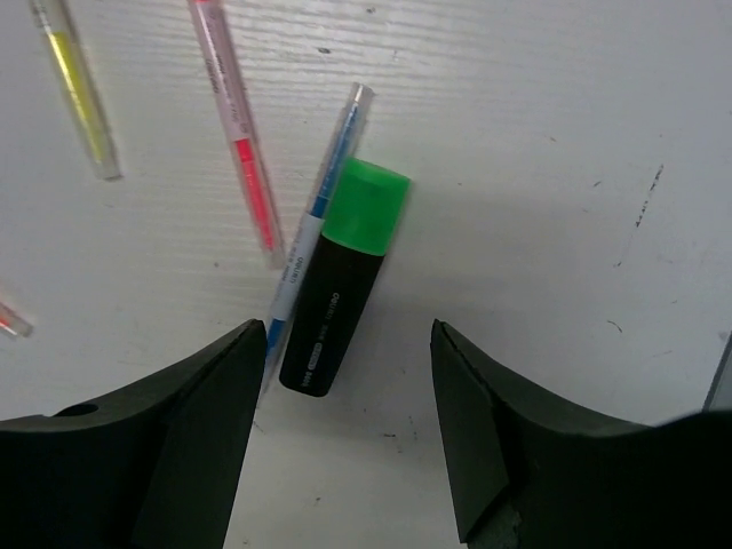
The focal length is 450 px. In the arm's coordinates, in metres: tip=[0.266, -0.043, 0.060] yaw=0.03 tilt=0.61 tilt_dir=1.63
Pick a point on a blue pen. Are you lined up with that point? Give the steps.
Blue pen: at (351, 120)
Where the gripper would land if it went straight down: (353, 297)
Offset right in the image ~ -0.001 m
Offset up in the image ~ 0.069 m
Image right, in the arm's axes = (cos(yaw), sin(yaw)) = (cos(0.03), sin(0.03)) = (1.000, 0.030)
Image up, in the arm's axes = (-sin(yaw), cos(yaw)) = (-0.030, 1.000)
Move = offset right * image right + offset up * image up = -0.001 * (1.000, 0.030) + 0.069 * (-0.030, 1.000) = (-0.003, 0.069) m
New position = tip + move = (0.266, -0.043) + (-0.003, 0.069) = (0.263, 0.026) m
Length of the move = sqrt((-0.003)**2 + 0.069**2) = 0.069 m
Lined up (within 0.02 m)? 0.069 >= 0.02, so no
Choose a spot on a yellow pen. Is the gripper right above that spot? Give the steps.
Yellow pen: at (100, 140)
Where the gripper would land if it went straight down: (353, 297)
Offset right in the image ~ -0.104 m
Offset up in the image ~ 0.062 m
Image right, in the arm's axes = (cos(yaw), sin(yaw)) = (cos(0.03), sin(0.03)) = (1.000, 0.030)
Image up, in the arm's axes = (-sin(yaw), cos(yaw)) = (-0.030, 1.000)
Move = offset right * image right + offset up * image up = -0.104 * (1.000, 0.030) + 0.062 * (-0.030, 1.000) = (-0.106, 0.059) m
New position = tip + move = (0.266, -0.043) + (-0.106, 0.059) = (0.160, 0.016) m
Length of the move = sqrt((-0.106)**2 + 0.059**2) = 0.121 m
Lined up (within 0.02 m)? 0.121 >= 0.02, so no
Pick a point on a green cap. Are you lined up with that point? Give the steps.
Green cap: at (364, 211)
Where the gripper would land if it went straight down: (353, 297)
Offset right in the image ~ 0.004 m
Offset up in the image ~ 0.035 m
Image right, in the arm's axes = (cos(yaw), sin(yaw)) = (cos(0.03), sin(0.03)) = (1.000, 0.030)
Image up, in the arm's axes = (-sin(yaw), cos(yaw)) = (-0.030, 1.000)
Move = offset right * image right + offset up * image up = 0.004 * (1.000, 0.030) + 0.035 * (-0.030, 1.000) = (0.003, 0.035) m
New position = tip + move = (0.266, -0.043) + (0.003, 0.035) = (0.269, -0.008) m
Length of the move = sqrt(0.003**2 + 0.035**2) = 0.035 m
Lined up (within 0.02 m)? 0.035 >= 0.02, so no
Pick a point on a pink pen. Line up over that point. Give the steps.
Pink pen: at (209, 20)
Where the gripper would land if it went straight down: (353, 297)
Offset right in the image ~ -0.054 m
Offset up in the image ~ 0.105 m
Image right, in the arm's axes = (cos(yaw), sin(yaw)) = (cos(0.03), sin(0.03)) = (1.000, 0.030)
Image up, in the arm's axes = (-sin(yaw), cos(yaw)) = (-0.030, 1.000)
Move = offset right * image right + offset up * image up = -0.054 * (1.000, 0.030) + 0.105 * (-0.030, 1.000) = (-0.057, 0.103) m
New position = tip + move = (0.266, -0.043) + (-0.057, 0.103) = (0.209, 0.060) m
Length of the move = sqrt((-0.057)**2 + 0.103**2) = 0.118 m
Lined up already (within 0.02 m)? 0.118 >= 0.02, so no
